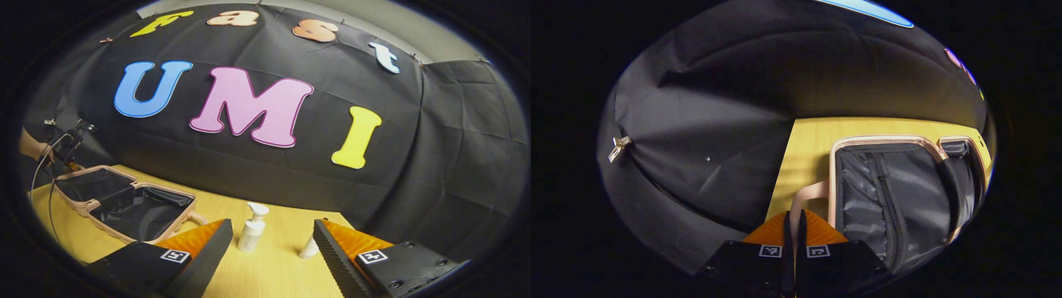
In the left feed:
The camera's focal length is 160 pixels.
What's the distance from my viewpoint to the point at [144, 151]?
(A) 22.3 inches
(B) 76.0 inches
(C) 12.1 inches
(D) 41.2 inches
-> A
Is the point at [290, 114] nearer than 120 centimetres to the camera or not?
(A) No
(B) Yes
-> B
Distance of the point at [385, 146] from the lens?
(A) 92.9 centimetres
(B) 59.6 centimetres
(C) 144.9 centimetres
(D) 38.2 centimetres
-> B
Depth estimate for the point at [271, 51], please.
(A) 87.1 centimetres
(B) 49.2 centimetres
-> B
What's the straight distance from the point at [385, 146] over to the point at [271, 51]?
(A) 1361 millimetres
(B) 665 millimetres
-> B
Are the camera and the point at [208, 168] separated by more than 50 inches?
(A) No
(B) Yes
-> A
